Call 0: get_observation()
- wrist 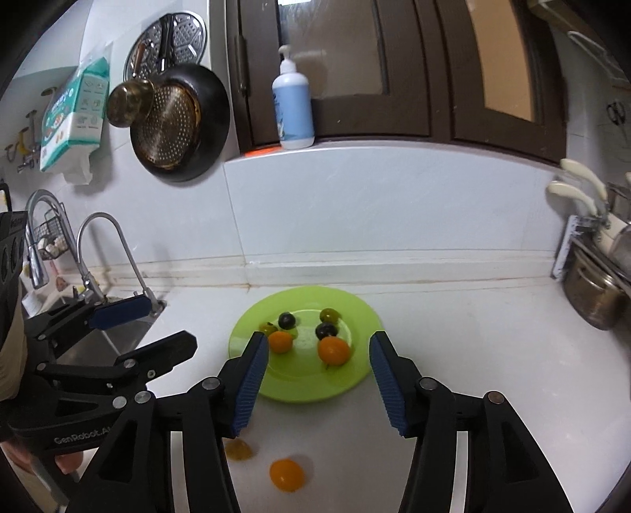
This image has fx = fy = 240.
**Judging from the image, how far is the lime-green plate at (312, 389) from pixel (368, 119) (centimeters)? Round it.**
43

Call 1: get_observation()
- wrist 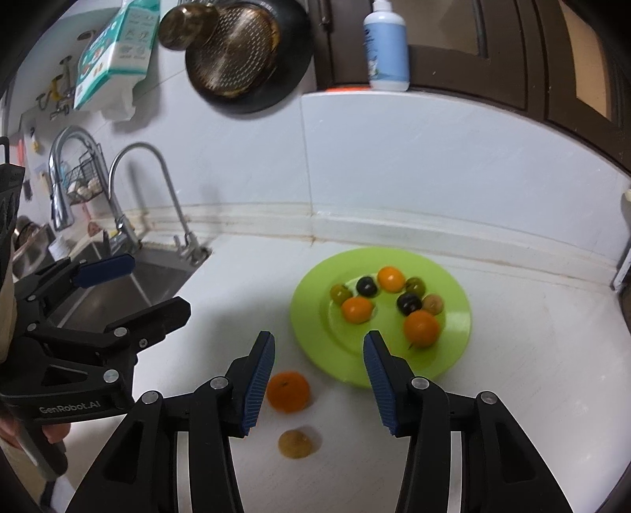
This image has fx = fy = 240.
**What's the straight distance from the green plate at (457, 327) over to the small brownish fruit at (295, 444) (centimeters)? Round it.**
21

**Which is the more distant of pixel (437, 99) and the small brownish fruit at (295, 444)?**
pixel (437, 99)

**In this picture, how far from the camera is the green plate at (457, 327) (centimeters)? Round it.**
24

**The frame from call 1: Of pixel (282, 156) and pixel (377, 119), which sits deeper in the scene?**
pixel (282, 156)

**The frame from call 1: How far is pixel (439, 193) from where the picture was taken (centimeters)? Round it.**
32

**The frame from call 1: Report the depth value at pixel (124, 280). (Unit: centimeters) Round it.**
42

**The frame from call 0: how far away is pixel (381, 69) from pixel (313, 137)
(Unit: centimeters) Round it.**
20

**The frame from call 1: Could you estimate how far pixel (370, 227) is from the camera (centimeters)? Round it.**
38

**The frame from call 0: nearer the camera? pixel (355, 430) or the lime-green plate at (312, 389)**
pixel (355, 430)

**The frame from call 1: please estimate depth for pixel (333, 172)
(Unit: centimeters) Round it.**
35

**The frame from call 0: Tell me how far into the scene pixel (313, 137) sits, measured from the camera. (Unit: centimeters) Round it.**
36

